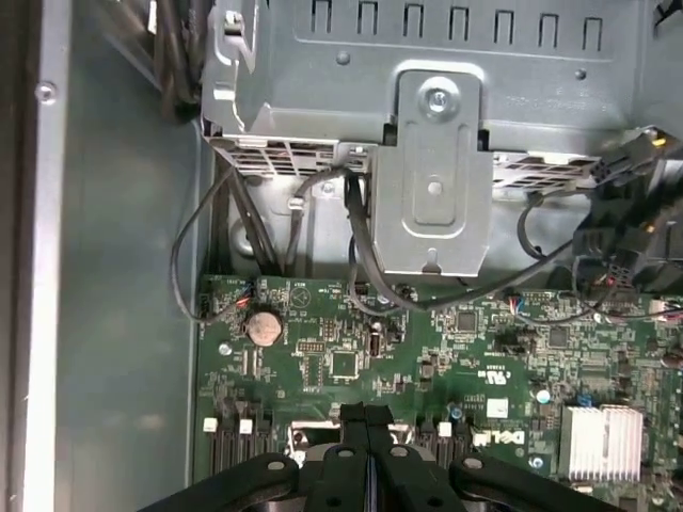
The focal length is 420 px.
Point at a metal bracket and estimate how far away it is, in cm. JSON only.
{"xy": [432, 180], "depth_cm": 17.7}
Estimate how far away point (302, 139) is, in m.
0.178
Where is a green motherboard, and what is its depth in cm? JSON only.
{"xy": [471, 379], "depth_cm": 26.4}
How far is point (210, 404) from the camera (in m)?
0.259
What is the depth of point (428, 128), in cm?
17.6
